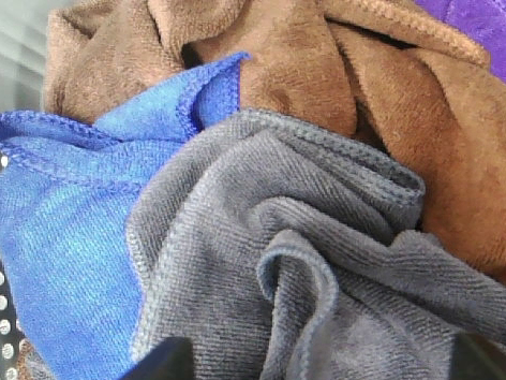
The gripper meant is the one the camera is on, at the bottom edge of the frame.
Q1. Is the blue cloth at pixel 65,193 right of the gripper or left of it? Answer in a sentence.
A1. That's left.

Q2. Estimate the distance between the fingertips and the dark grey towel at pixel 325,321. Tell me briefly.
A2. 0.5 inches away.

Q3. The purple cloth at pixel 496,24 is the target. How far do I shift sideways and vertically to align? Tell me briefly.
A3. 3.0 inches to the right and 3.0 inches up, roughly.

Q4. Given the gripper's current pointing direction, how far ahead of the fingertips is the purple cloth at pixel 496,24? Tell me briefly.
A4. Approx. 5.4 inches.

